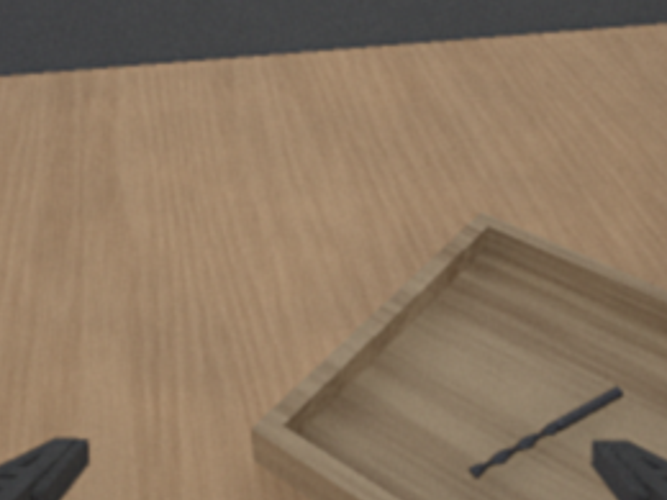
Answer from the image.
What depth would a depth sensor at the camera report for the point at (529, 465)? About 21.5 cm.
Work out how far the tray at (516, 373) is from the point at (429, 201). About 9.2 cm.
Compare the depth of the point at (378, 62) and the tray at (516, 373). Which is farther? The point at (378, 62).
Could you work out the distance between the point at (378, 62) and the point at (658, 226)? About 16.1 cm.
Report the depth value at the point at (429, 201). About 31.3 cm.
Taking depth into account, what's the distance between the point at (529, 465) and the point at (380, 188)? About 13.6 cm.
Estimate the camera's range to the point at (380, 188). About 31.9 cm.
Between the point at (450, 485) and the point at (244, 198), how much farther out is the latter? About 10.3 cm.
